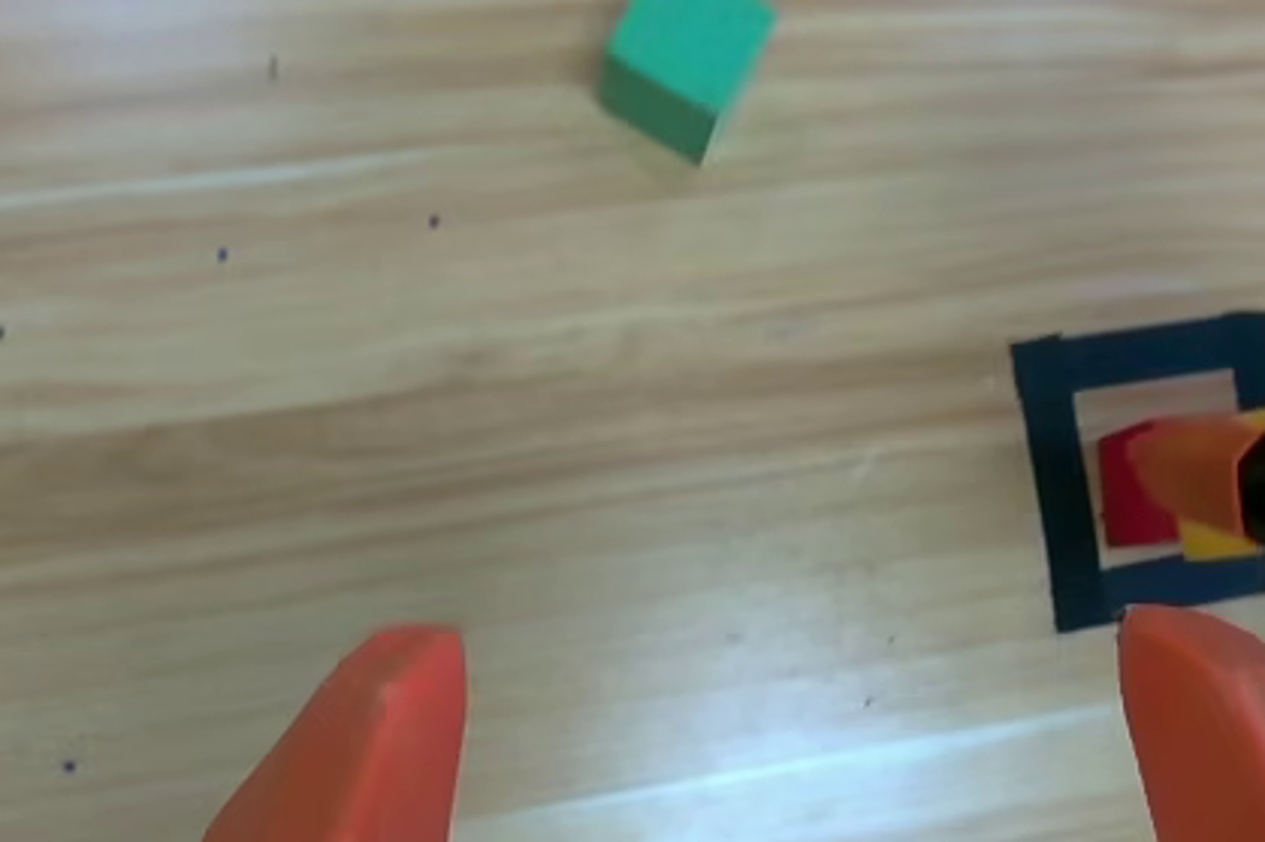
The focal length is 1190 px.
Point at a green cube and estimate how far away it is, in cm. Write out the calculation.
Pixel: (686, 43)
Edges: (624, 21), (743, 87)
Span in pixels = sqrt((743 - 624)^2 + (87 - 21)^2) = 136 px
Physical span ≈ 4.1 cm
Depth = focal length * physical span / span in pixels = 1190 * 4.1 / 136 = 35.9 cm
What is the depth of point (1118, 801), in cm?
41.7
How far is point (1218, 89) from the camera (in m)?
0.43
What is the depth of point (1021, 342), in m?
0.42
